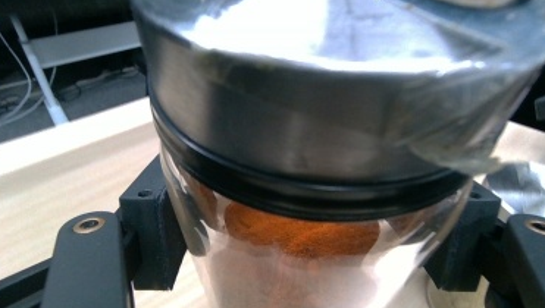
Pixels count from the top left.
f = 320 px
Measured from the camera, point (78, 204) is 260 mm away.
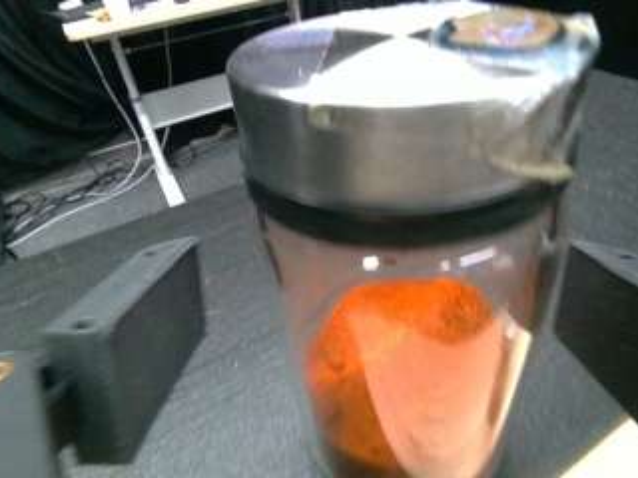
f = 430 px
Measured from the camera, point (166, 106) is 1708 mm away.
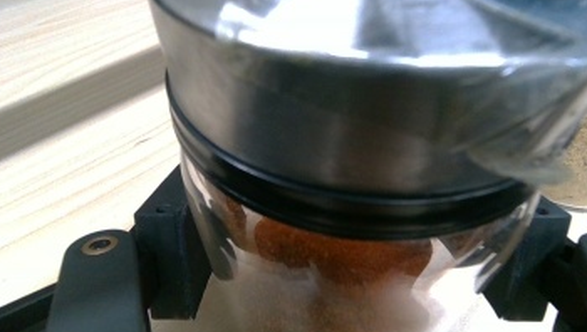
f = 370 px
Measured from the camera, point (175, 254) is 75 mm away.
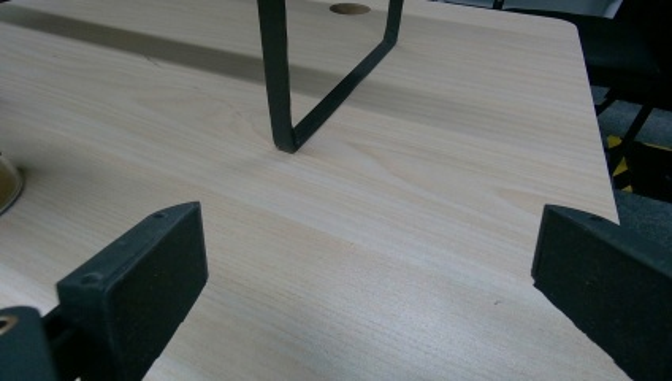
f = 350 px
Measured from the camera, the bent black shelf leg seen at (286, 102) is 122 mm away.
